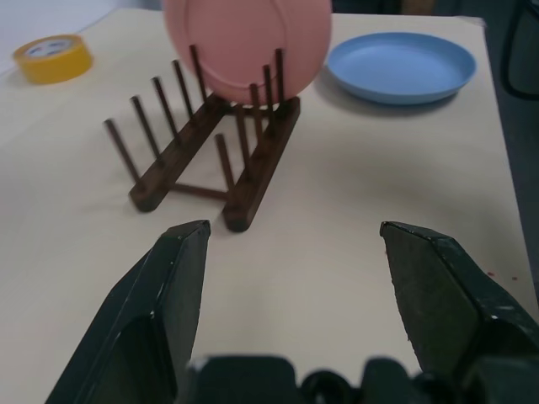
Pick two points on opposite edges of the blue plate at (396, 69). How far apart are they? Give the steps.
Real size ≈ 18.6 cm
Edges: (327, 69), (475, 69)
Apparent size = 475 - 327 = 148 px
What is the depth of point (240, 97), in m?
0.368
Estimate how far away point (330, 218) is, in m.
0.295
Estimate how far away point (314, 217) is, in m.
0.297
